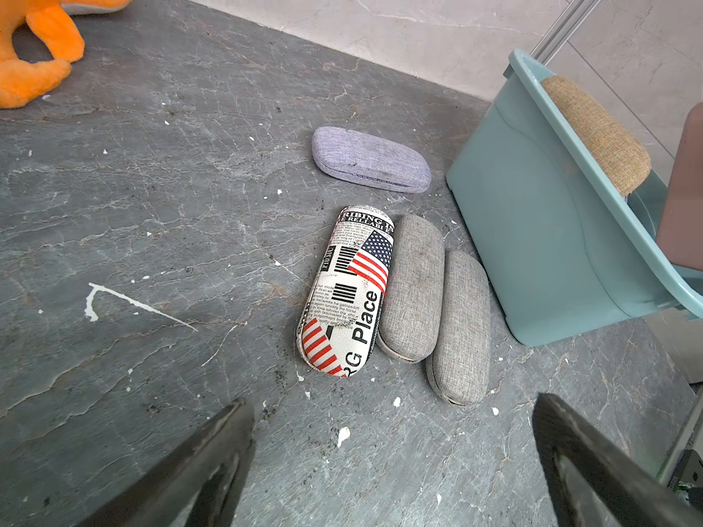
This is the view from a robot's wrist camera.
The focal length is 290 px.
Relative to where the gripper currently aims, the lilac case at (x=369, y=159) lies 3.0 centimetres left and 2.4 centimetres up.
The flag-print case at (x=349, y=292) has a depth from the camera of 24.5 centimetres.
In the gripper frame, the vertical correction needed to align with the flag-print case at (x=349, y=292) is 5.0 centimetres down.
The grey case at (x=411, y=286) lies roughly 18.2 centimetres from the fingertips.
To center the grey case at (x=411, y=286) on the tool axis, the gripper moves 1.5 centimetres right and 6.4 centimetres down.
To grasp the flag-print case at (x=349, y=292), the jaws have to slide left.
